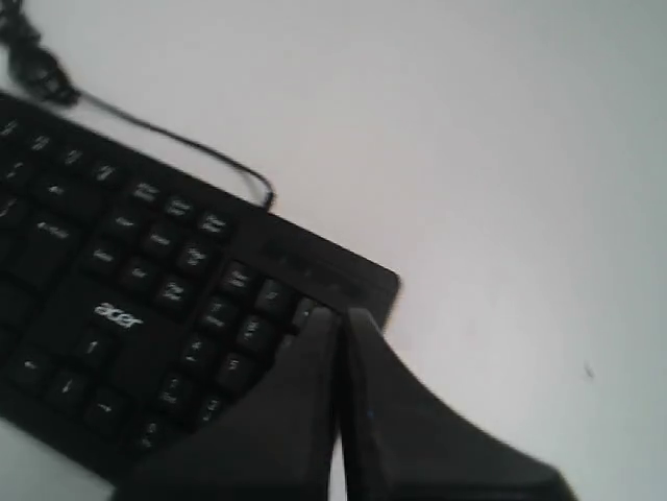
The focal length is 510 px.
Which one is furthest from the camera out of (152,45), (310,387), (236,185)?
(152,45)

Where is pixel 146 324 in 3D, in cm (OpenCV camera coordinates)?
(-8.1, 4.1, 22.5)

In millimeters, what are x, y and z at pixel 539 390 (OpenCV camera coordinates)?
(102, 79, 255)

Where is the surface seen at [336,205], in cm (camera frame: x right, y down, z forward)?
(0.2, -1.4, 28.3)

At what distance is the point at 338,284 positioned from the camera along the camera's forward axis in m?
0.247

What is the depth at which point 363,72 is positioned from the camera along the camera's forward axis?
31.7 cm

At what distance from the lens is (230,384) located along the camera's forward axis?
21.8 centimetres

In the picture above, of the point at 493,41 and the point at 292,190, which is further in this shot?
the point at 493,41

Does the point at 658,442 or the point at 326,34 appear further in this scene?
the point at 326,34

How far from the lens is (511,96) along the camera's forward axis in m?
0.317

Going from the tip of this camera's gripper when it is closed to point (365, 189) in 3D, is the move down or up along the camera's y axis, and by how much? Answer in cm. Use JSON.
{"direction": "up", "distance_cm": 5.7}

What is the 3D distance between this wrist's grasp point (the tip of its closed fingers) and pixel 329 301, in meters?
0.121

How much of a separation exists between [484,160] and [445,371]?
4.85 inches

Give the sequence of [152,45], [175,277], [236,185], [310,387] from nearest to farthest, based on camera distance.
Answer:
[310,387]
[175,277]
[236,185]
[152,45]

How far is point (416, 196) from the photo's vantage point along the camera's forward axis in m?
0.288

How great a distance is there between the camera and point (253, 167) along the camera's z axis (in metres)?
0.288

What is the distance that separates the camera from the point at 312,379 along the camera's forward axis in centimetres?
8.4

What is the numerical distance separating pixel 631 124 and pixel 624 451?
0.187m

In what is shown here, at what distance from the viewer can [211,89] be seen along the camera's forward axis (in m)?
0.306

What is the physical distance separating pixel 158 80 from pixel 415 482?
300mm

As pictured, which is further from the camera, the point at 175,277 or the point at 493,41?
the point at 493,41

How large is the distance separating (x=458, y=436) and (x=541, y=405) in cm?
21.6

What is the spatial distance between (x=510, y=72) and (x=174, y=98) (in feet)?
0.674

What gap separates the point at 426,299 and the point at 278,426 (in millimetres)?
207

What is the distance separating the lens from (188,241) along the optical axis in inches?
9.49

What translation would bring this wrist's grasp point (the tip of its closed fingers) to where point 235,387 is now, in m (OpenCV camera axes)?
(-0.043, 0.033, 0.097)

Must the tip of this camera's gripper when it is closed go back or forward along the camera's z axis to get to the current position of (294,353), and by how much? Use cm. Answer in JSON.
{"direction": "back", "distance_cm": 2.6}
